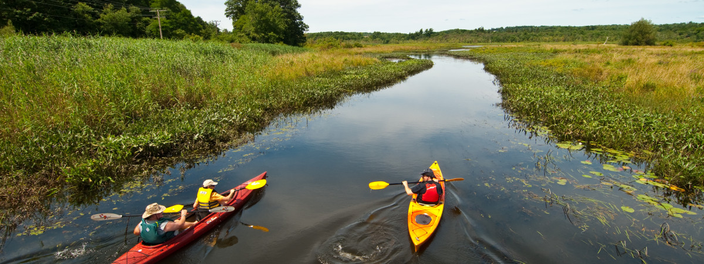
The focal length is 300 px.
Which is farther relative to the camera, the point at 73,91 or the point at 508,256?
the point at 73,91

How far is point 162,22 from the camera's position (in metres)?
47.0

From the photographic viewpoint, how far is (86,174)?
6660 mm

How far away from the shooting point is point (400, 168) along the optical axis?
8523 mm

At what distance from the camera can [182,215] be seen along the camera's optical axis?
17.8 ft

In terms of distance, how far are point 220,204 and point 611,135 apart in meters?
11.3

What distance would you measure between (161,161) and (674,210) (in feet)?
39.8

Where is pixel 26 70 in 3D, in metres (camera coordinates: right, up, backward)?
(-9.87, 1.87, -9.02)

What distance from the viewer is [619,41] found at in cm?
5662

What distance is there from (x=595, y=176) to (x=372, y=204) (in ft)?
19.8

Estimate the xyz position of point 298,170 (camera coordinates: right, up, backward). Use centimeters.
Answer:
(-149, -108, -835)

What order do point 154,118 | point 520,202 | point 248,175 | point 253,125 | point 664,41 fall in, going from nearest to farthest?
point 520,202, point 248,175, point 154,118, point 253,125, point 664,41

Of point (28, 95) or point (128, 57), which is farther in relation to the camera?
point (128, 57)

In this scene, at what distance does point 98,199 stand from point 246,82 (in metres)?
8.60

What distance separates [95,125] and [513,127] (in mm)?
14185

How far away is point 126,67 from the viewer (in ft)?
35.7

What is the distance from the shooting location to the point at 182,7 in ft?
240

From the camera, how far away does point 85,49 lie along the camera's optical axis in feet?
39.8

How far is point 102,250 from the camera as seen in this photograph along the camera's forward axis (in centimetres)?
505

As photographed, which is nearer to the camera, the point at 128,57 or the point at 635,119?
the point at 635,119

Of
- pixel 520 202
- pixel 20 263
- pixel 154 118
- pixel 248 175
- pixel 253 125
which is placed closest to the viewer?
pixel 20 263

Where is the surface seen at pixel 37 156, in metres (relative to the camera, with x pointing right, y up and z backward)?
(-6.97, -0.55, -6.60)

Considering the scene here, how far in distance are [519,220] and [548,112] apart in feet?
26.7
